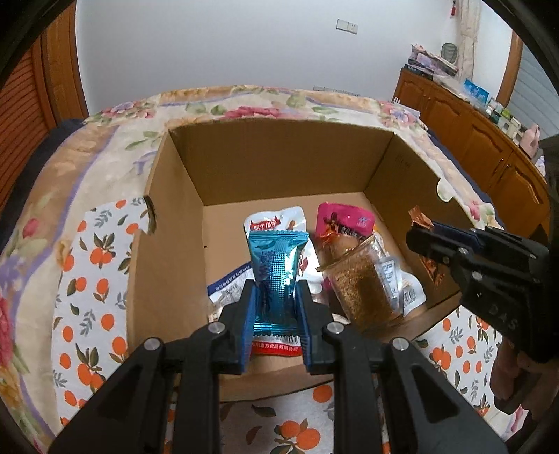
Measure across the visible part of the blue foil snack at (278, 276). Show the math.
Physical size ≈ 6.2 cm
Opposite edges: (278, 230), (278, 335)
Apparent size = 335 - 230 = 105 px
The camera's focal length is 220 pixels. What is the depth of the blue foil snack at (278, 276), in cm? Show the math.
Depth = focal length · physical size / apparent size = 220 · 6.2 / 105 = 13.0 cm
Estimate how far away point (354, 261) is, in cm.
19.6
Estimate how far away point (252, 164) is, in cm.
26.1
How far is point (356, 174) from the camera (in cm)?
31.6
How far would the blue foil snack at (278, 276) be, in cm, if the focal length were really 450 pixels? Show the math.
Depth = focal length · physical size / apparent size = 450 · 6.2 / 105 = 26.6 cm
